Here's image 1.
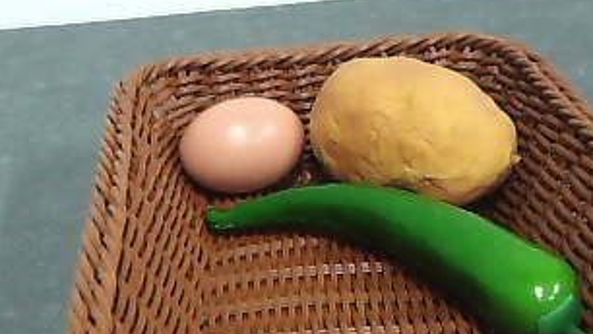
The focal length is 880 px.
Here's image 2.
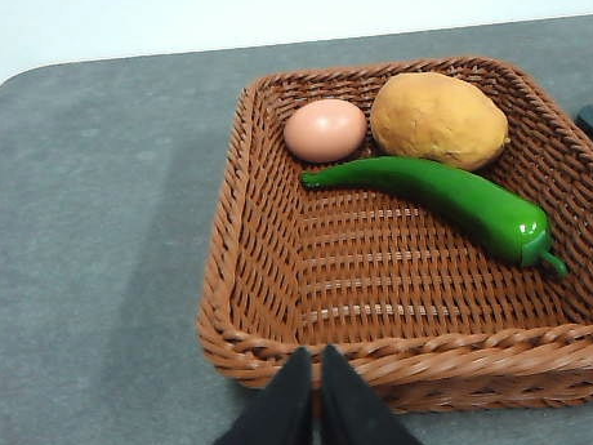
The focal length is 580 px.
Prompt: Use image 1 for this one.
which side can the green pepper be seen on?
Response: Right.

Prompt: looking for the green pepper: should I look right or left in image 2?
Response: Right.

